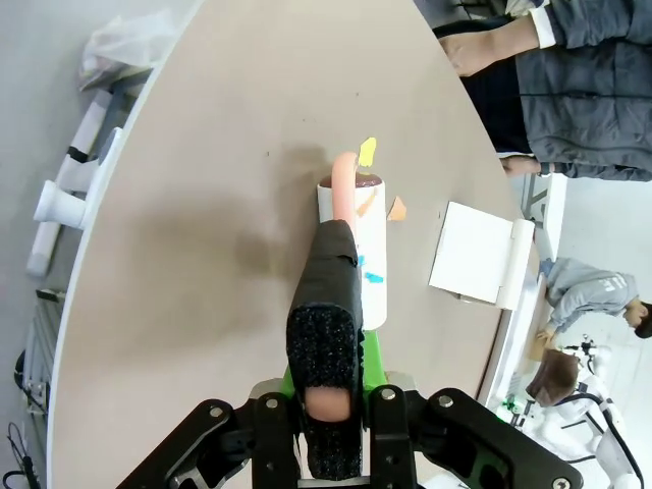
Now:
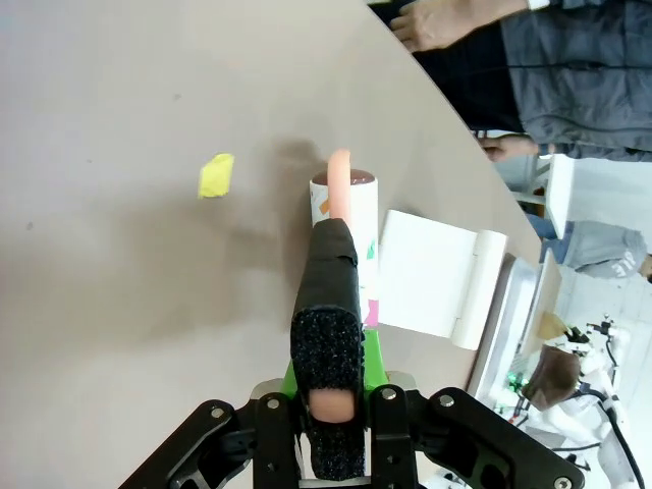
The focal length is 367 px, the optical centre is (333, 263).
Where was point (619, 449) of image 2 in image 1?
[617, 446]
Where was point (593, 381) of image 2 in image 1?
[589, 385]
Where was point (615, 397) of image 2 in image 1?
[610, 400]
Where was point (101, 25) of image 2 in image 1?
[313, 29]
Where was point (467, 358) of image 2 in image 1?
[485, 350]
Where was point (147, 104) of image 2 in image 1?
[335, 94]
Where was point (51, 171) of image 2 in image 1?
[279, 122]
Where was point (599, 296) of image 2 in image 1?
[587, 322]
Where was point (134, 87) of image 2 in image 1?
[330, 79]
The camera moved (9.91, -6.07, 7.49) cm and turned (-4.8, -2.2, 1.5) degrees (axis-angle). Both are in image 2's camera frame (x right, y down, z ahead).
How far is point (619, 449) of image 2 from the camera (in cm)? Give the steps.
Same point in image 1: (617, 446)
Lens distortion: too large to triangulate
Depth ≈ 70.9 cm
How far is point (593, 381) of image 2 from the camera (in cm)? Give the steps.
Same point in image 1: (589, 385)
Lens distortion: too large to triangulate
Depth ≈ 90.3 cm
